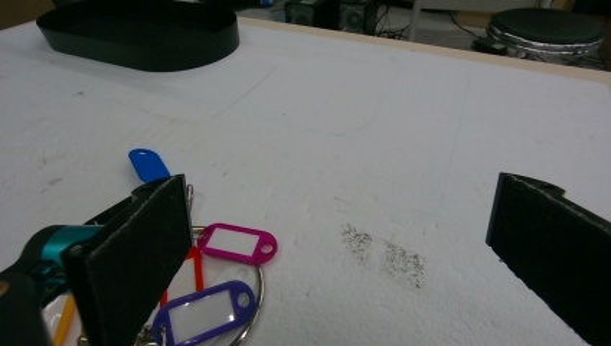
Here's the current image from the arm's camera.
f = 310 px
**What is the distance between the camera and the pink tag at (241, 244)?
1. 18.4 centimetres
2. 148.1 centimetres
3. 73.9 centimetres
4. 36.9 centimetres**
1

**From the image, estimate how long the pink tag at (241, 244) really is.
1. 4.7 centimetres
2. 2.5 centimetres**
1

